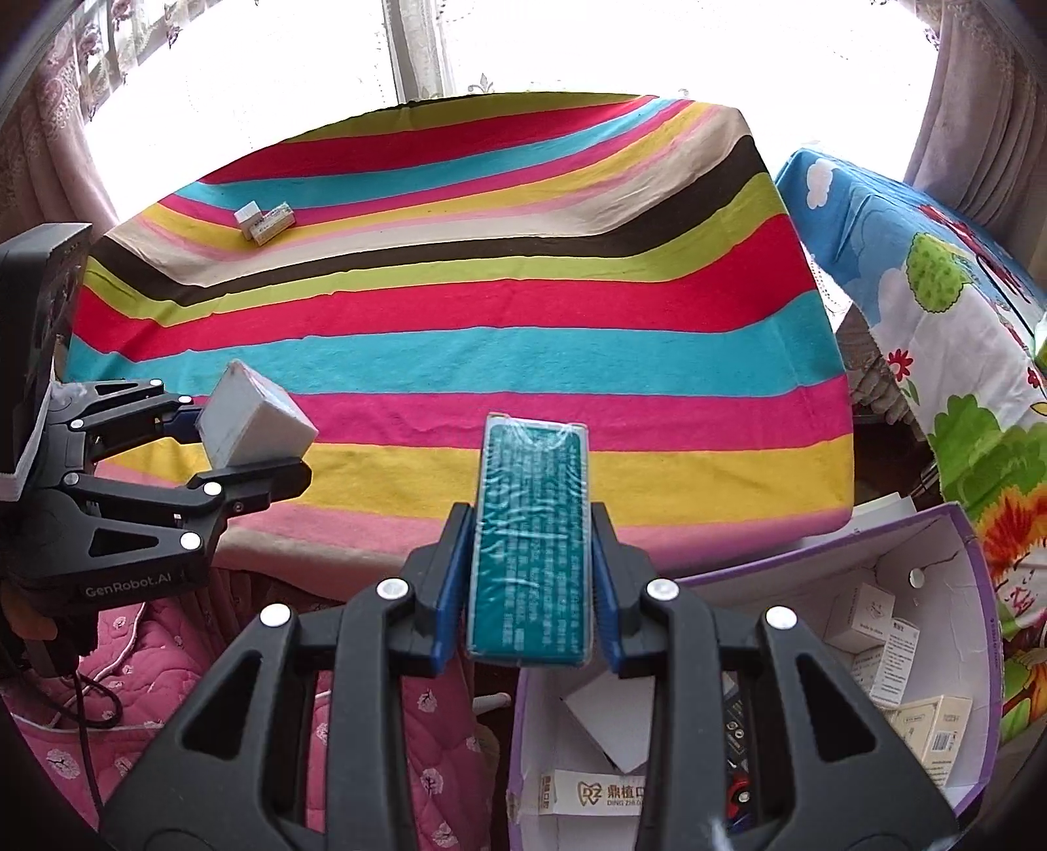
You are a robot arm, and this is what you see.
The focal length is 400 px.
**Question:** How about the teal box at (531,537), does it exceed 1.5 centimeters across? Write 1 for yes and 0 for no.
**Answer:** 1

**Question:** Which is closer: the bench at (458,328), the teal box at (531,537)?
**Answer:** the teal box

